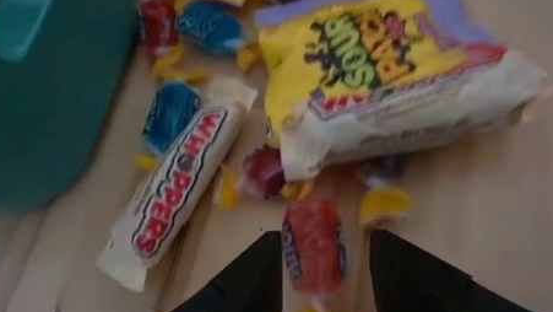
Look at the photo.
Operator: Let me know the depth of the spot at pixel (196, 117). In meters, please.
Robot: 0.147 m
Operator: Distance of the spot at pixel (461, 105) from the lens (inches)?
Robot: 4.4 in
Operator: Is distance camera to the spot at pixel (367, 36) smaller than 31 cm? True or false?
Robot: true
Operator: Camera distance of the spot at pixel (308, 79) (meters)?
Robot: 0.145 m
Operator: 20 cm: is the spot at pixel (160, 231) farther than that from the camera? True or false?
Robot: false
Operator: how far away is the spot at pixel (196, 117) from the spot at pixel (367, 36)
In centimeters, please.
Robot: 6.8 cm
